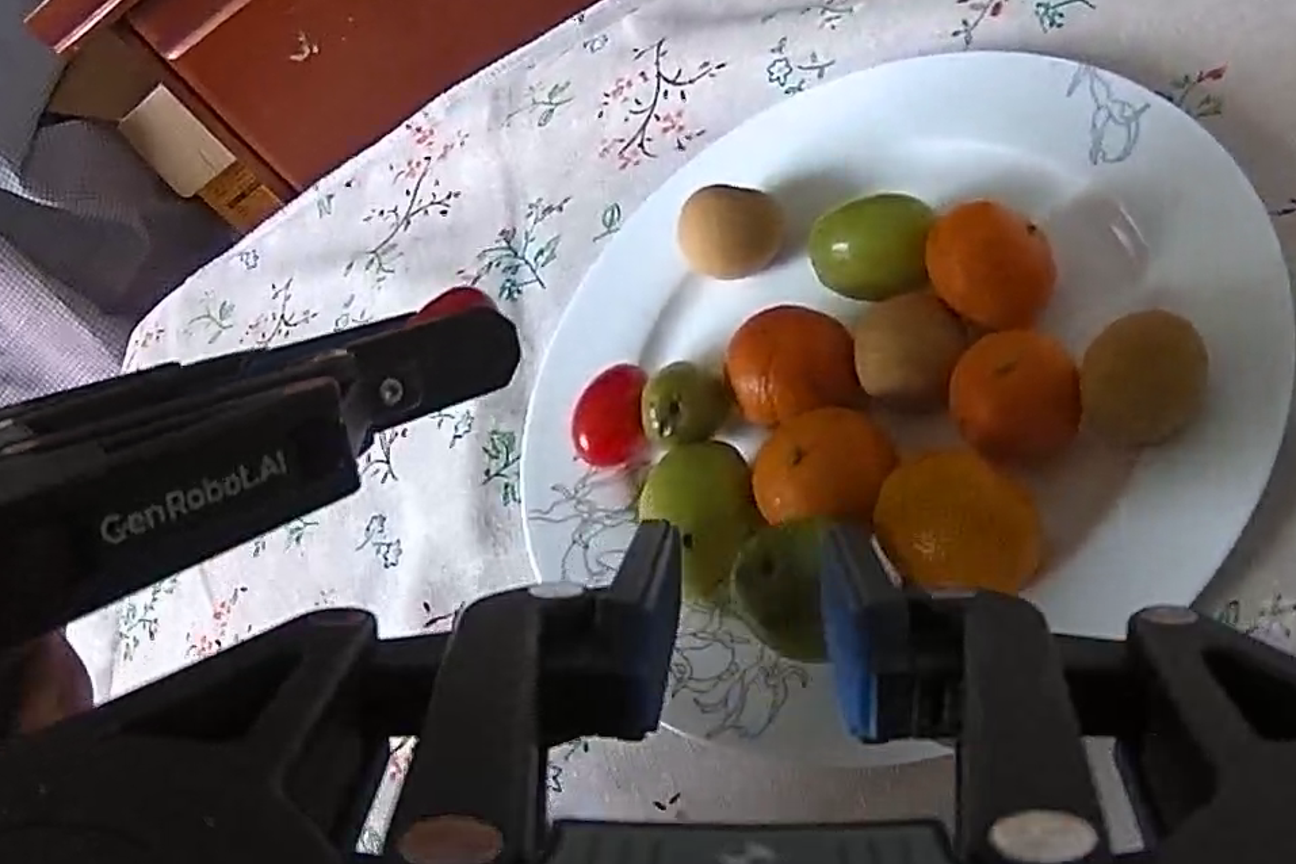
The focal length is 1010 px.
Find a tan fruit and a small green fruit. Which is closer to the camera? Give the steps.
Tan fruit: at (730, 230), depth ≈ 28.3 cm
Small green fruit: at (684, 400), depth ≈ 24.5 cm
Compare the depths: 24.5 < 28.3
Answer: small green fruit
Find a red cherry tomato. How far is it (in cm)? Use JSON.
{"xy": [610, 415], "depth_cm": 26.4}
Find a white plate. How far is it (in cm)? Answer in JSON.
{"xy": [1192, 266], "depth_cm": 22.4}
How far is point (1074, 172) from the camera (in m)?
0.259
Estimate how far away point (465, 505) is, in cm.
30.0
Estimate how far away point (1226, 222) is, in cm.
22.3
